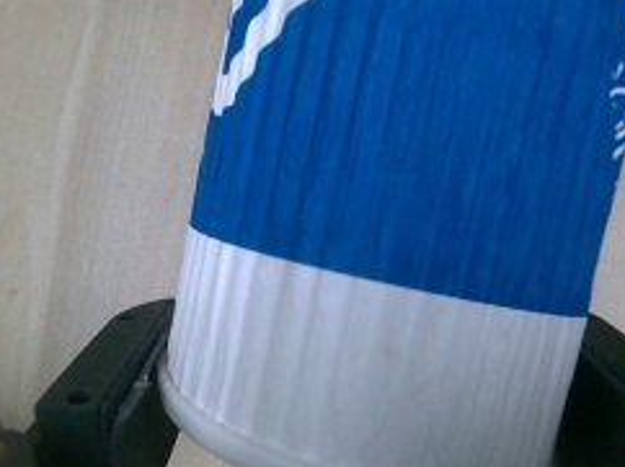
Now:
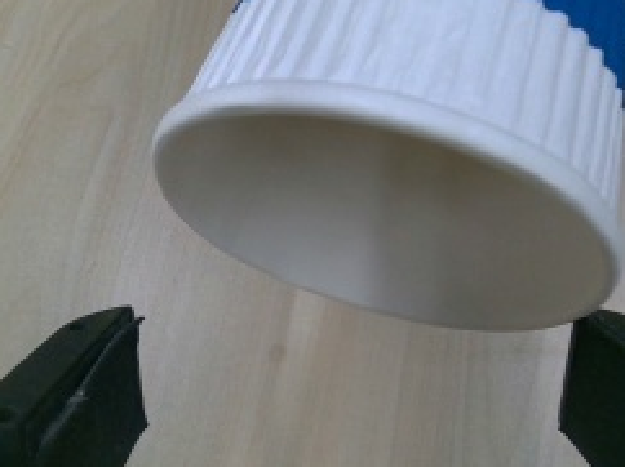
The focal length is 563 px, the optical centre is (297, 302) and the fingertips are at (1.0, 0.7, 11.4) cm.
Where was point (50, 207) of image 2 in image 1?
[28, 121]
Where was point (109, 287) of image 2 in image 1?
[98, 209]
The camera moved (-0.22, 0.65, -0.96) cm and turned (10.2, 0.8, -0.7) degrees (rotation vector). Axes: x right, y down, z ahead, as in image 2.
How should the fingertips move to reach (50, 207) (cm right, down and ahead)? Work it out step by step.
Same point in image 1: (28, 121)
Lens distortion: small
Without the rotation = (28, 121) rotated by (-10.2, -0.8, 0.7) degrees = (31, 223)
Shift in x = 31 - 50 = -19 px
Pixels from centre = 31 - 297 = -266 px
Depth = (focal length × move right - pixels from centre × move ahead) / shift = (563 × (-0.22) - (-266) × (-0.96)) / (-19) = (-123.86 - 255.36) / (-19) = -379.22 / (-19) = 20.0 cm
Right of the camera = (x - centre x) × depth / focal length = (50 - 297) × 20.0 / 563 = -8.8 cm
Down from the camera = (y - centre y) × depth / focal length = (207 - 302) × 20.0 / 563 = -3.4 cm
From the fingertips = (right, down, depth) - fingertips = (-8.8, -3.4, 20.0) - (1.0, 0.7, 11.4) = (-9.8, -4.1, 8.6) cm
Between the fingers? no
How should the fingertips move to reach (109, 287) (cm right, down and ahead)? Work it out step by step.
Same point in image 1: (98, 209)
Lens distortion: small
Without the rotation = (98, 209) rotated by (-10.2, -0.8, 0.7) degrees = (92, 307)
Shift in y = 307 - 287 = 20 px
Pixels from centre = 307 - 302 = 5 px
Depth = (focal length × move down - pixels from centre × move ahead) / shift = (563 × 0.65 - 5 × (-0.96)) / 20 = (365.95 - (-4.8)) / 20 = 370.75 / 20 = 18.5 cm
Right of the camera = (x - centre x) × depth / focal length = (109 - 297) × 18.5 / 563 = -6.2 cm
Down from the camera = (y - centre y) × depth / focal length = (287 - 302) × 18.5 / 563 = -0.5 cm
From the fingertips = (right, down, depth) - fingertips = (-6.2, -0.5, 18.5) - (1.0, 0.7, 11.4) = (-7.2, -1.2, 7.1) cm
Between the fingers? no
